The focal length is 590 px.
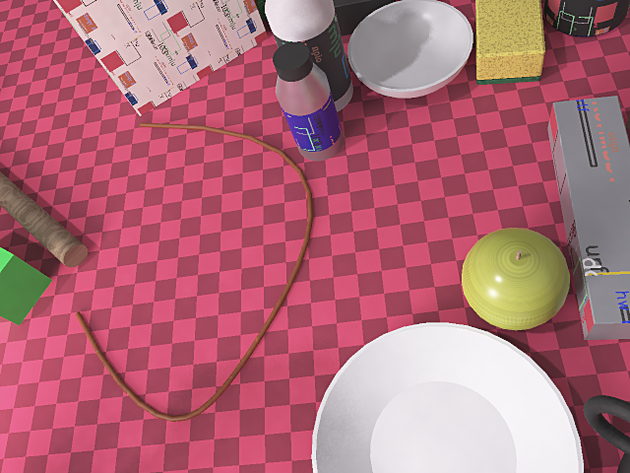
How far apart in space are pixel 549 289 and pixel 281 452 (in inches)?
8.83

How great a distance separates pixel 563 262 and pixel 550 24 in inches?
10.84

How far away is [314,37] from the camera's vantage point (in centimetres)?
48.8

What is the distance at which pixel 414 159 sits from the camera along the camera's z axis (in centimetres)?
52.7

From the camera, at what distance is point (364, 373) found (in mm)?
431

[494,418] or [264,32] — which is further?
[264,32]

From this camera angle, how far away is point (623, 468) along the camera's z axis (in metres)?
0.367

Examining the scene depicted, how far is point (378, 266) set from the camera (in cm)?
48.7

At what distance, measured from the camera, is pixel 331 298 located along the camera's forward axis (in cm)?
48.3

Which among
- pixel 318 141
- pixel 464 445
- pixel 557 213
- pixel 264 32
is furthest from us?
pixel 264 32

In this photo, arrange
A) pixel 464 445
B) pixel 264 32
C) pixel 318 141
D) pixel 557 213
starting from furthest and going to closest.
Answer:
pixel 264 32 > pixel 318 141 > pixel 557 213 > pixel 464 445

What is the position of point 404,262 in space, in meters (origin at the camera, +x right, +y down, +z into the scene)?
(0.073, 0.021, 0.483)

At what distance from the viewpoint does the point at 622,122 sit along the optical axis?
45.7cm

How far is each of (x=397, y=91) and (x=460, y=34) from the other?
94 mm

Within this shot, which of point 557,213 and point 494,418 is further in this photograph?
point 557,213

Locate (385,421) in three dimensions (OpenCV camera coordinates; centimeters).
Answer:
(5.1, 13.3, 42.5)

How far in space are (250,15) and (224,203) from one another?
0.674 feet

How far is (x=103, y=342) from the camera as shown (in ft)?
1.674

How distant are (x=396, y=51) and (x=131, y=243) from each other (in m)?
0.319

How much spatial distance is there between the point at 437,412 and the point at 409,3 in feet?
1.259

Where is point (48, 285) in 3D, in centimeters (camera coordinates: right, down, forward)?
(-25.0, 4.6, 55.1)

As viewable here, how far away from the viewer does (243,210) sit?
54.2 centimetres
